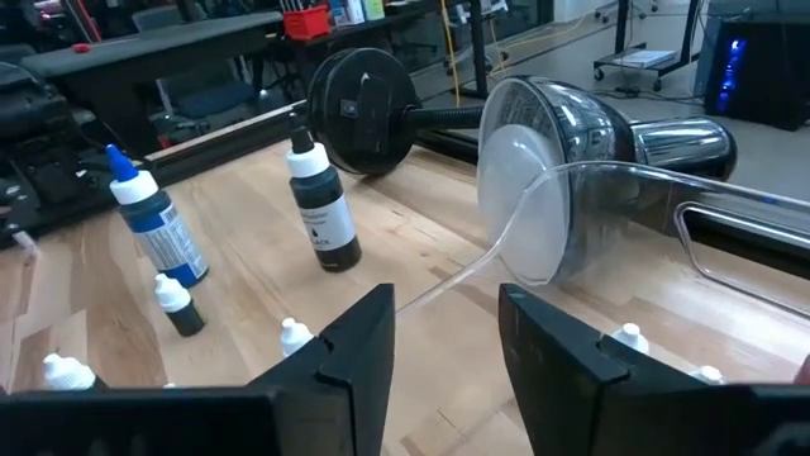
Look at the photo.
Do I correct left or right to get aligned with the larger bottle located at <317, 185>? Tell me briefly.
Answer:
For the larger bottle located at <317, 185>, it's left.
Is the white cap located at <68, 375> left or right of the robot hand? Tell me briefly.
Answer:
Left for the white cap located at <68, 375>.
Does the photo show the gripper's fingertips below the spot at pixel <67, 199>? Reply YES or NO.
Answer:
YES.
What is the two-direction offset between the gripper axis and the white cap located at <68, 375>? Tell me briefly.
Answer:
Move the gripper 201 millimetres left and 98 millimetres down.
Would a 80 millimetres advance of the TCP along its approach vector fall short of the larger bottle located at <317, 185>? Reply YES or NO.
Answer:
YES
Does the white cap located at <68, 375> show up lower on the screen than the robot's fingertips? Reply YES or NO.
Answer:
YES.
